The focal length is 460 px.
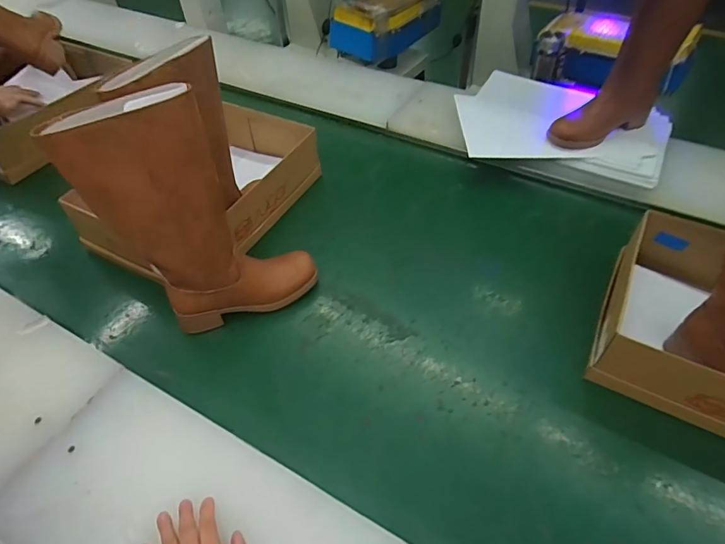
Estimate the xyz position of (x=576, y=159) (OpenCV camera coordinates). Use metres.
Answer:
(0.493, -0.260, 1.054)

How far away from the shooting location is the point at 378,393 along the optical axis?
739 millimetres

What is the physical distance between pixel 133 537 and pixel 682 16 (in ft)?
4.466

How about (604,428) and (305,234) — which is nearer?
(604,428)

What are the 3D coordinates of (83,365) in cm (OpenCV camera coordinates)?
(-44.2, 14.8, 72.1)

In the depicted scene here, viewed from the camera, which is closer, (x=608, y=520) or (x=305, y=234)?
(x=608, y=520)

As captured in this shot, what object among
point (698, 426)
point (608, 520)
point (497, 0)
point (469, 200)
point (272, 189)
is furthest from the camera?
point (497, 0)

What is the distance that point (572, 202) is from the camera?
1.025 meters

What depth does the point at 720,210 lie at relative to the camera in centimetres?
109.4

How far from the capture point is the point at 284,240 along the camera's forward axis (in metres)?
1.026

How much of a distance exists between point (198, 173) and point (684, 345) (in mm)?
820

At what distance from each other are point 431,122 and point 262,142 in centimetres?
44.5

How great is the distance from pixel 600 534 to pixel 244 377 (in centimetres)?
55.2

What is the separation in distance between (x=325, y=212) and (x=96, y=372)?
0.562 meters

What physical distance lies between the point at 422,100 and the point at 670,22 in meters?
0.585

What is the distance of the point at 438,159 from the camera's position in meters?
1.142

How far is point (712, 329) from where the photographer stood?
693 millimetres

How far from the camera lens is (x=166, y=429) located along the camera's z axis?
2.138 ft

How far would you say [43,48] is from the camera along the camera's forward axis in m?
1.110

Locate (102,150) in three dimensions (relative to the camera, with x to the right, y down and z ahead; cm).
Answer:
(-32.9, -15.4, 57.7)

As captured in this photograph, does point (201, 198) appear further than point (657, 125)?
No

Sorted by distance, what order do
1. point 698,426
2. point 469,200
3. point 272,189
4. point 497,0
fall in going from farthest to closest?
point 497,0 → point 469,200 → point 272,189 → point 698,426

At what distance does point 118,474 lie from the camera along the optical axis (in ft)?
2.016
